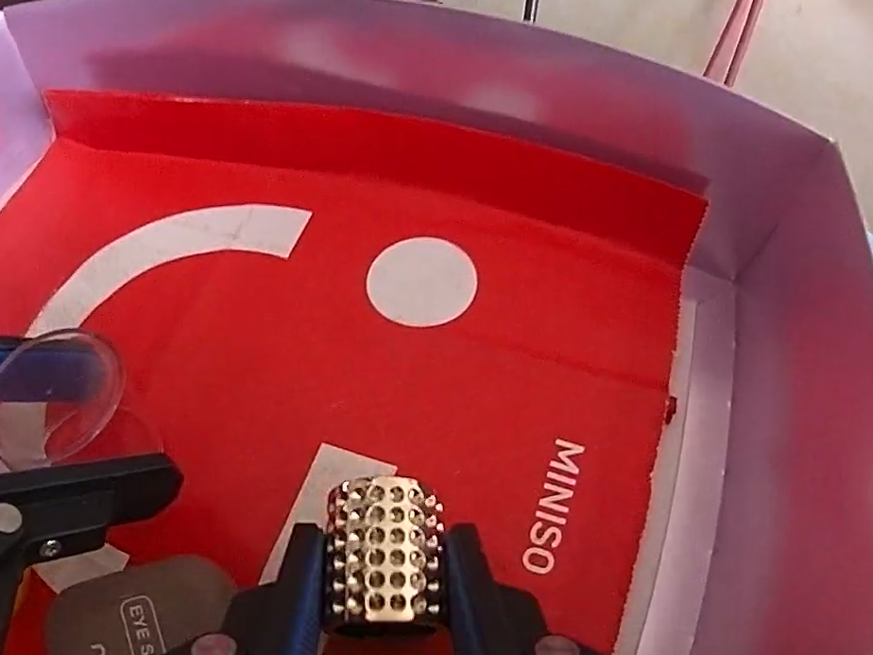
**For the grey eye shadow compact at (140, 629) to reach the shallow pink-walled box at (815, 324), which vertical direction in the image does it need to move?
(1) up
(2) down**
1

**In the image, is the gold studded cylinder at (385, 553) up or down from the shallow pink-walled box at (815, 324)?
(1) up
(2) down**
2

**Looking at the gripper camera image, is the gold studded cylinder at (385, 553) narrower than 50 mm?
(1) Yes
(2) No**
1

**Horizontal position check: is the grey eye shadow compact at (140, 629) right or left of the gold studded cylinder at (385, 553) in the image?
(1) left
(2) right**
1

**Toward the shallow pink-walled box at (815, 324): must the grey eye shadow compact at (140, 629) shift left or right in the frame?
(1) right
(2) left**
1

